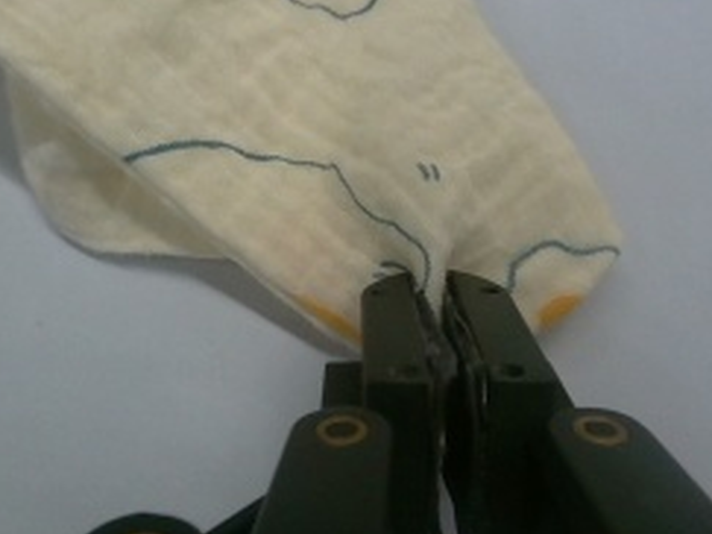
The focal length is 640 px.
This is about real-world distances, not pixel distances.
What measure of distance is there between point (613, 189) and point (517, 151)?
2.8 cm

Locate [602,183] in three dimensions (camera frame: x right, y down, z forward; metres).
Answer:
(0.048, -0.016, 0.123)

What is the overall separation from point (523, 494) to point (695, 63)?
116mm

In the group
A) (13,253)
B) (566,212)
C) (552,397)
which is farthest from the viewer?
(13,253)

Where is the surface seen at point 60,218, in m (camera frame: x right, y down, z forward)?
(-0.056, -0.009, 0.123)

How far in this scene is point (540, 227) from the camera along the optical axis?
104 millimetres

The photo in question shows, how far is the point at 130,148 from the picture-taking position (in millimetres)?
107

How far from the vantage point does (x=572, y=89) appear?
0.142 meters

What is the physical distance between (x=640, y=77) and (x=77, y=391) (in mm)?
134

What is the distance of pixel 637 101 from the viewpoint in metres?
0.139

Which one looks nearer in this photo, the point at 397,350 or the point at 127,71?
the point at 397,350

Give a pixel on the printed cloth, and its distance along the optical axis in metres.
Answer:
(312, 115), 0.121 metres

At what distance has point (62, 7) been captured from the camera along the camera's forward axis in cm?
11.5

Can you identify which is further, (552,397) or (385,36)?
(385,36)

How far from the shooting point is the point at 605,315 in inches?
4.46

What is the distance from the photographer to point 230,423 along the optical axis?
0.112 metres

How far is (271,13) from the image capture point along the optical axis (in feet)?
0.432

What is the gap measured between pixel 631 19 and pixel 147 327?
129mm
